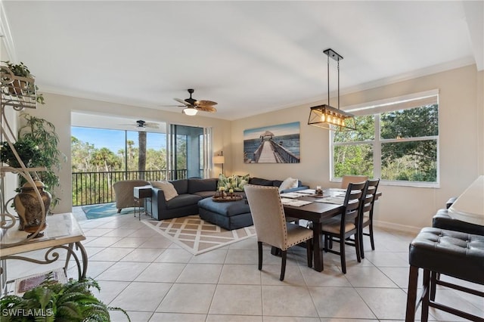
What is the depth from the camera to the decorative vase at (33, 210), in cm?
113.2
